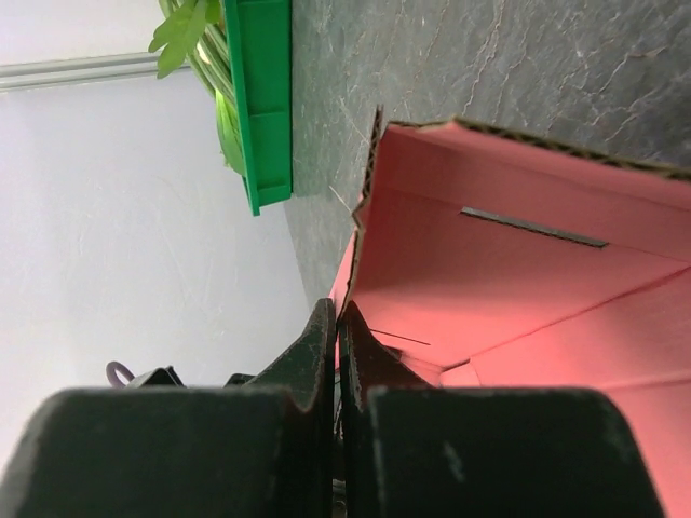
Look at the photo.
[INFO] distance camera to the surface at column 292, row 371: 0.09 m
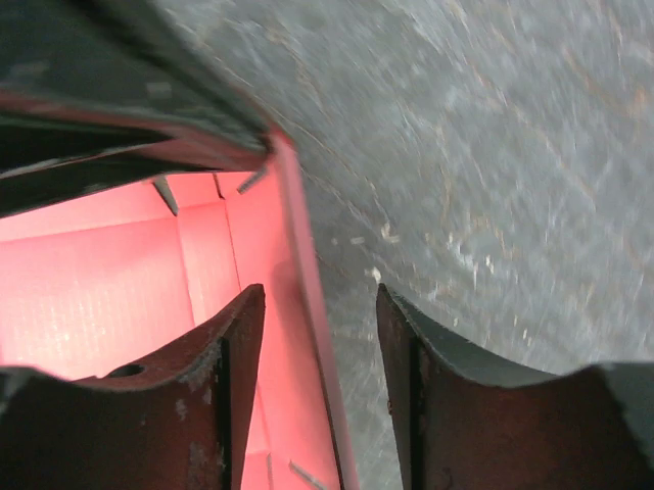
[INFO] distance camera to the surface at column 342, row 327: 0.23 m
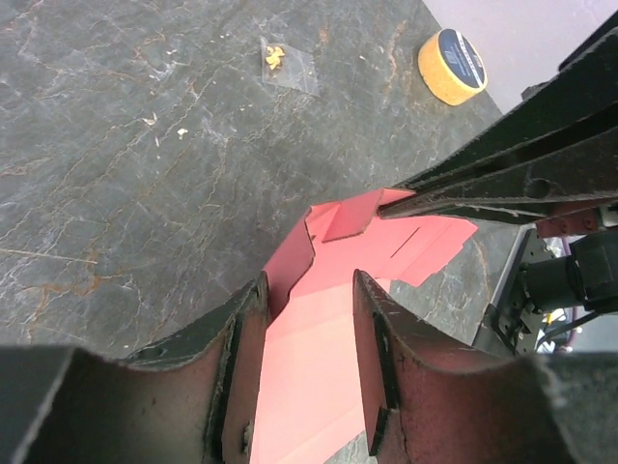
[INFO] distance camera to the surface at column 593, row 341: 0.56 m
